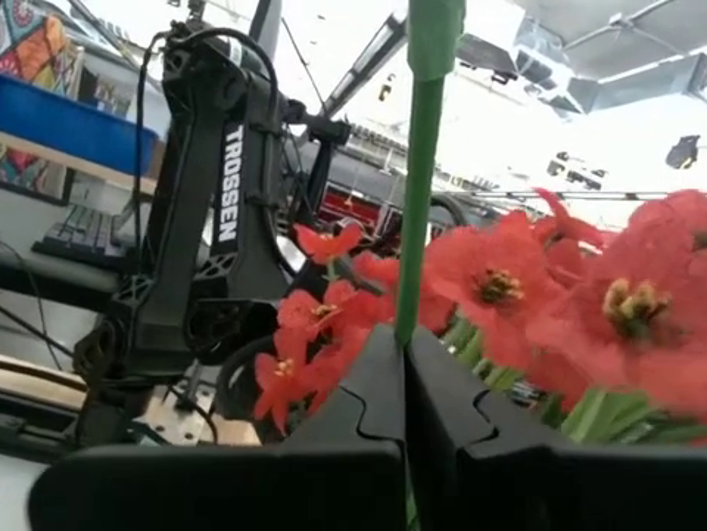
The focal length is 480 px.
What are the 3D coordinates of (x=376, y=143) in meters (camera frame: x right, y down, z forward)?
(0.217, -1.154, 4.520)

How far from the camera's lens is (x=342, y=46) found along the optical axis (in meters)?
3.53

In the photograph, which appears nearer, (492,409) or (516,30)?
(492,409)

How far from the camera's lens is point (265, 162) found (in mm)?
365

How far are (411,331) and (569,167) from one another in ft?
14.64

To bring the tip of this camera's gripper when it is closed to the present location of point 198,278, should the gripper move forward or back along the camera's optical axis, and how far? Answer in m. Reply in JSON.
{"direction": "forward", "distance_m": 0.239}

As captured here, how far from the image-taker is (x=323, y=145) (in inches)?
47.89

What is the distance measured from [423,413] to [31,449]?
45.5 cm

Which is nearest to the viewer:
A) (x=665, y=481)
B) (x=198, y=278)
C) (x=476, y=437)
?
(x=665, y=481)

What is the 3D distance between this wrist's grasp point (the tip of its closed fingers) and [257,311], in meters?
0.21

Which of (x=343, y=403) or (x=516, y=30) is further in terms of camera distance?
(x=516, y=30)

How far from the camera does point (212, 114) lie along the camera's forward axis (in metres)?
0.40

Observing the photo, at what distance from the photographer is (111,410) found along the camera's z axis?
41.8 centimetres

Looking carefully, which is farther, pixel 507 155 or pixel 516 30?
pixel 507 155

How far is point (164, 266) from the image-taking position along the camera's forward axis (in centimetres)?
40.3

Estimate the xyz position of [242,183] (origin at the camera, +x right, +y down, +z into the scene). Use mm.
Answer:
(-83, -61, 354)

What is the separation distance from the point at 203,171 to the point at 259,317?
0.17m

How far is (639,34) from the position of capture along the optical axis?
9.859ft

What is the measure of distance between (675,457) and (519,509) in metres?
0.02

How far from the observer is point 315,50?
11.546ft

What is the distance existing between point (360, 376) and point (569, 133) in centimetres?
451.1

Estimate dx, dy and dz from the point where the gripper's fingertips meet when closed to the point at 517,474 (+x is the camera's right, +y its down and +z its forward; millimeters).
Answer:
(5, 1, -63)

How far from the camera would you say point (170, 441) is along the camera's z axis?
18.32 inches

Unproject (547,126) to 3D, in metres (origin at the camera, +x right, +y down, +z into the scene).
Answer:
(1.649, -1.185, 4.027)

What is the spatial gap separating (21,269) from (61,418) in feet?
1.20

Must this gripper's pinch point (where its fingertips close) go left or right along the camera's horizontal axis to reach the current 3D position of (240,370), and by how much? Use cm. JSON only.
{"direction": "left", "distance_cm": 8.4}

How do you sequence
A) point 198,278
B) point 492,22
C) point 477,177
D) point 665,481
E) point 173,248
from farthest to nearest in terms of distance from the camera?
point 477,177
point 492,22
point 173,248
point 198,278
point 665,481
